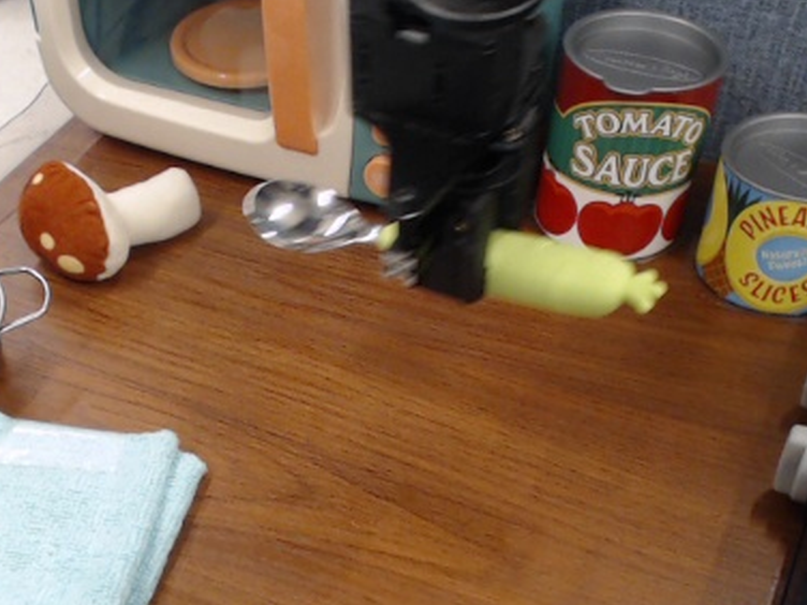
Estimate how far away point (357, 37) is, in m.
0.385
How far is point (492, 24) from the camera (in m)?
0.356
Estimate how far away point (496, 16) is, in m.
0.355
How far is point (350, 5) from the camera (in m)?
0.377
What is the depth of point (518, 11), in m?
0.355
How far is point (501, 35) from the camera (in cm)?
36.6
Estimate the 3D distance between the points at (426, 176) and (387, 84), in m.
0.032
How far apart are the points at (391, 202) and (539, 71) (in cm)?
9.7
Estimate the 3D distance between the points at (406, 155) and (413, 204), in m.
0.022
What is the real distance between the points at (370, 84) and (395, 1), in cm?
3.2
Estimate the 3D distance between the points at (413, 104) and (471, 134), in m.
0.020
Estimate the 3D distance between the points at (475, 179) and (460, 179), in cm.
2.8
